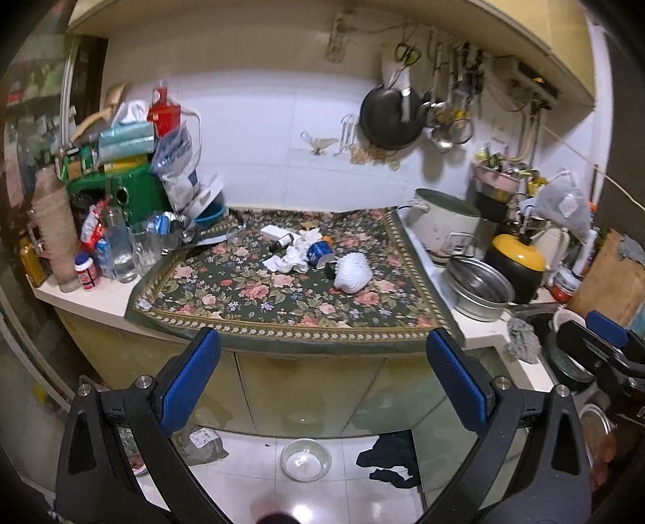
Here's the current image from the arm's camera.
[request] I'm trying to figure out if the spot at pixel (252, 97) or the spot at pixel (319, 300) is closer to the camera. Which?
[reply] the spot at pixel (319, 300)
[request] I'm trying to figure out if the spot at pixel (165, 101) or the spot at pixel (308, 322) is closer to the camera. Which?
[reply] the spot at pixel (308, 322)
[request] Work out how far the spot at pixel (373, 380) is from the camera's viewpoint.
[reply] 54.7 centimeters
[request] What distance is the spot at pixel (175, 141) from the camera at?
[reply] 55.9 centimeters
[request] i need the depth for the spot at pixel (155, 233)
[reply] 49.8 centimeters
